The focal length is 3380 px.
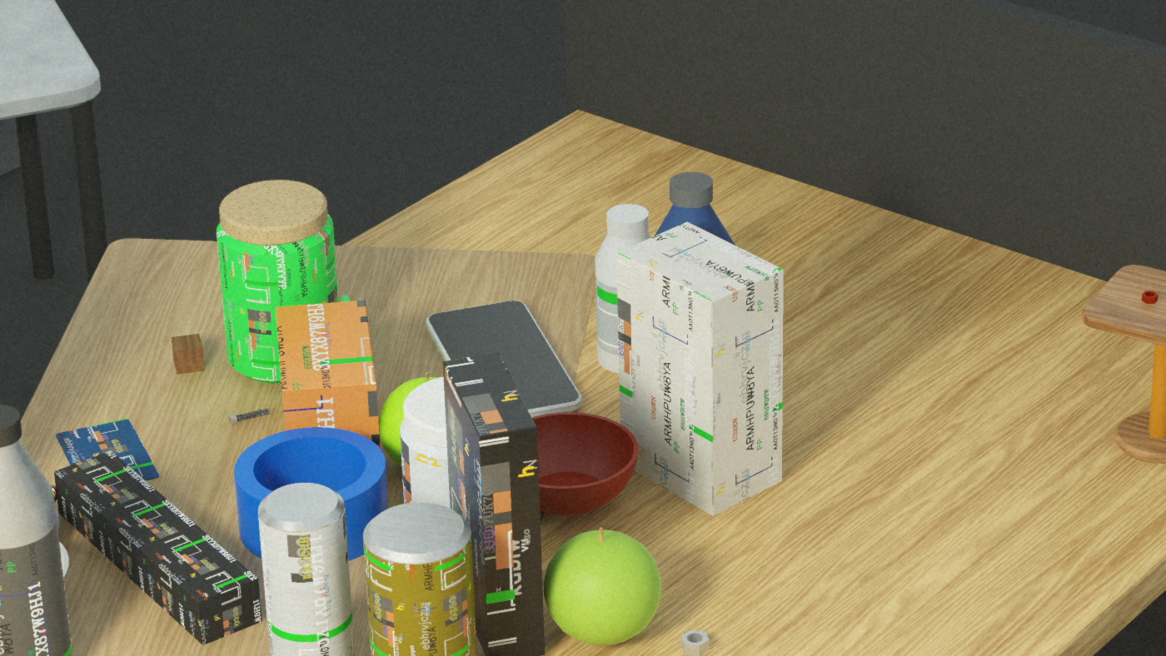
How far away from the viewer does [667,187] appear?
2.719 meters

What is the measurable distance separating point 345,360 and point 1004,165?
1.856ft

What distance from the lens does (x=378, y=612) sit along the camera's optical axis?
2068mm

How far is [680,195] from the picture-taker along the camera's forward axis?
2.322 metres

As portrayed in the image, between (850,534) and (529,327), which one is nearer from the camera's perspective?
(850,534)

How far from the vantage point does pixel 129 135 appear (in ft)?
16.258

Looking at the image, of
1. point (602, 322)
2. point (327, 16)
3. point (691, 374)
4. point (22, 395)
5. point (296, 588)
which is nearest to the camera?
point (296, 588)

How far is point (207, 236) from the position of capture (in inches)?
184.05

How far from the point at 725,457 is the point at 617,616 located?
19.3 centimetres

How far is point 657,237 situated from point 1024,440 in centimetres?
30.6

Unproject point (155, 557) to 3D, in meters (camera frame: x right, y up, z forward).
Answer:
(-0.279, -0.149, 2.200)

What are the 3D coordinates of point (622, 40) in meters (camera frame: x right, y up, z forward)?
(0.033, 0.237, 2.783)

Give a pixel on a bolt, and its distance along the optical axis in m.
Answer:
(247, 415), 2.412 m

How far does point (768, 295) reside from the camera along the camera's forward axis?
2.247 m

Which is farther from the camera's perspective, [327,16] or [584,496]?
[327,16]

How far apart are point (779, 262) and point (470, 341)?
10.55 inches

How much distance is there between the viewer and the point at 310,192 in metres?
2.440

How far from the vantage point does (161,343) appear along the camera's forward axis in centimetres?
251.6
